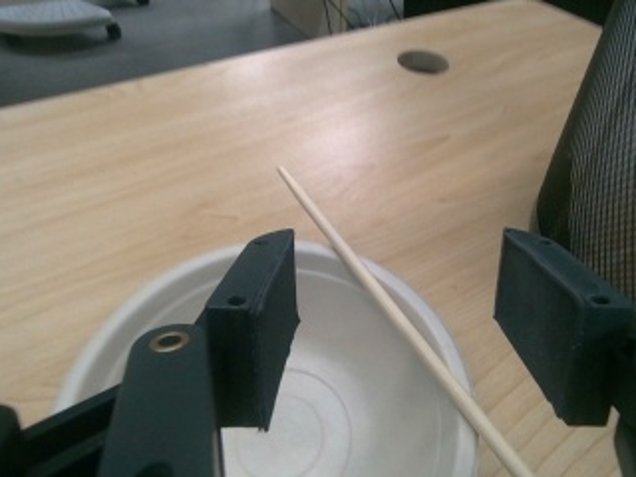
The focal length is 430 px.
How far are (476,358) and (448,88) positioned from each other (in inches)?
10.28

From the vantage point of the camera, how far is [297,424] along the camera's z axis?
0.182 m

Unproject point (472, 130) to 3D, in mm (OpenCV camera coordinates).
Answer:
(122, -86, 332)

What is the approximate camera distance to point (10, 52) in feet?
5.372

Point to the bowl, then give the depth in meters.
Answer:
[330,418], 0.182 meters

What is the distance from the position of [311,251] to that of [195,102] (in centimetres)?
22.0

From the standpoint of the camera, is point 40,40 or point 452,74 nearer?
point 452,74

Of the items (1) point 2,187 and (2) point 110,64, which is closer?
(1) point 2,187

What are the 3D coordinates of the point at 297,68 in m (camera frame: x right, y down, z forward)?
(-0.018, -0.153, 0.390)

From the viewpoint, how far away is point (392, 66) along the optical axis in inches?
15.75

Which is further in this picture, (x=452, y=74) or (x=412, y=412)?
(x=452, y=74)

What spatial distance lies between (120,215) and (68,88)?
1.487 meters

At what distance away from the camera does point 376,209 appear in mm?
271

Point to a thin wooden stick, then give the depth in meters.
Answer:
[370,285], 0.173 meters

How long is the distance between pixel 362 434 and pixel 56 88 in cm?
167.4

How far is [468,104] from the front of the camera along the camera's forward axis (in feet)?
1.178

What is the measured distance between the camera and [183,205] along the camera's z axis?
0.270 metres

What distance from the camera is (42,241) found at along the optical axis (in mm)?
251

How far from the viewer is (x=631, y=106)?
15.8 centimetres
